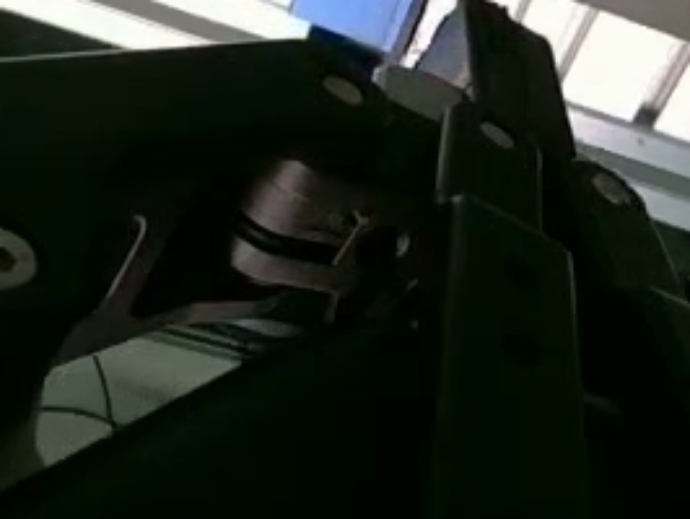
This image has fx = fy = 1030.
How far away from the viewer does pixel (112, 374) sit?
Approximately 145.6 cm.
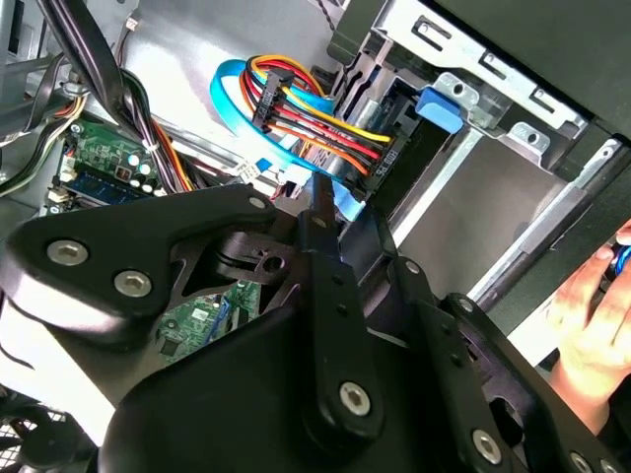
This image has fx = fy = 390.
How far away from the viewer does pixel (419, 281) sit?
Approximately 11.6 cm.
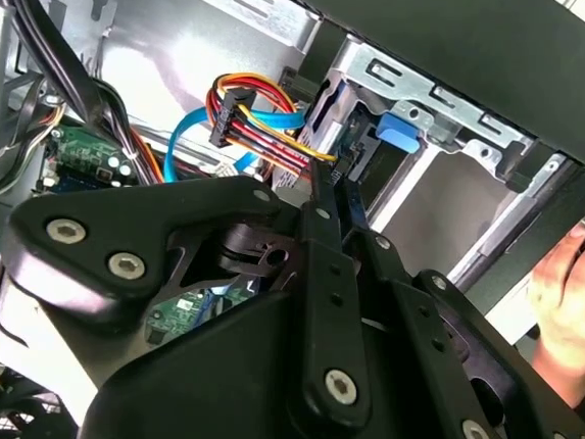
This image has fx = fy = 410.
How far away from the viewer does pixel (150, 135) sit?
Approximately 31.2 cm.
